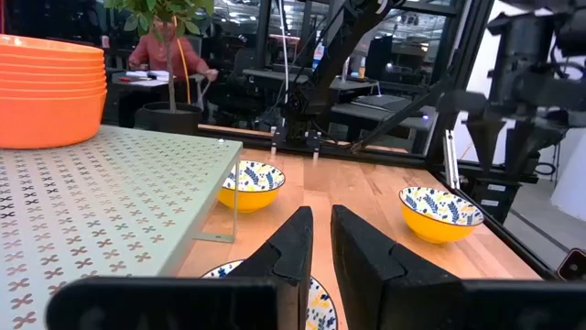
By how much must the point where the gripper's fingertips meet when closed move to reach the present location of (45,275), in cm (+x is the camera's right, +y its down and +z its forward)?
(-12.2, 2.9, 2.1)

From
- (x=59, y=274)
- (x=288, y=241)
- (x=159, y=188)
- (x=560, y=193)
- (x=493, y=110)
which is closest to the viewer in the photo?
(x=288, y=241)

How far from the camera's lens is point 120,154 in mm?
273

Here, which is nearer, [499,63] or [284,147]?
[499,63]

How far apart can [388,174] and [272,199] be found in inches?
14.07

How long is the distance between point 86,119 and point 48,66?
0.053 metres

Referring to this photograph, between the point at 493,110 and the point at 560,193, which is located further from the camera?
the point at 560,193

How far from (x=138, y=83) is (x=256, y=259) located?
1.758 m

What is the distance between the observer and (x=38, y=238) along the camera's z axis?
0.498 ft

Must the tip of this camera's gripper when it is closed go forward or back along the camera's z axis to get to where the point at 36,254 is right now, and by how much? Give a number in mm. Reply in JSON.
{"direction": "forward", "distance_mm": 32}

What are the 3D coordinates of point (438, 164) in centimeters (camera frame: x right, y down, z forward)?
(36.4, -0.9, 75.4)

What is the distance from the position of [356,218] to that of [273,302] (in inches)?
2.44

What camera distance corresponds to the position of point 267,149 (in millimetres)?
778

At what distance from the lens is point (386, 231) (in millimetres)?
473

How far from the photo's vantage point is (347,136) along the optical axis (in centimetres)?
104.1

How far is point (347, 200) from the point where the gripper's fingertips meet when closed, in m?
0.457

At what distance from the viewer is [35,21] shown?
2.752 m

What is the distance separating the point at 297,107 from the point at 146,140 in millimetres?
453

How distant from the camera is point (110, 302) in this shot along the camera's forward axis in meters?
0.035

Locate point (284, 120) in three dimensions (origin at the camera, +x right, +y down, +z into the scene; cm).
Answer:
(-2.9, -12.3, 76.6)

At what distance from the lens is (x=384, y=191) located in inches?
24.47

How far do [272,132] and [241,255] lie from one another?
0.490m

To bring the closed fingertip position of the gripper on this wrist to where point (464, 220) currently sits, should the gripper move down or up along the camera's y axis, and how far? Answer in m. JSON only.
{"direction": "down", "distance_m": 0.063}

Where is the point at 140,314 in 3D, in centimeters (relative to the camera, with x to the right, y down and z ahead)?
(-1.9, 1.8, 3.5)

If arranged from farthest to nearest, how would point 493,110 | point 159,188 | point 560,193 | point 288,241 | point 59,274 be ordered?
point 560,193, point 493,110, point 159,188, point 59,274, point 288,241

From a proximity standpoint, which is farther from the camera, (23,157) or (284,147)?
(284,147)

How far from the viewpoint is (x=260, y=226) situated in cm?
43.8
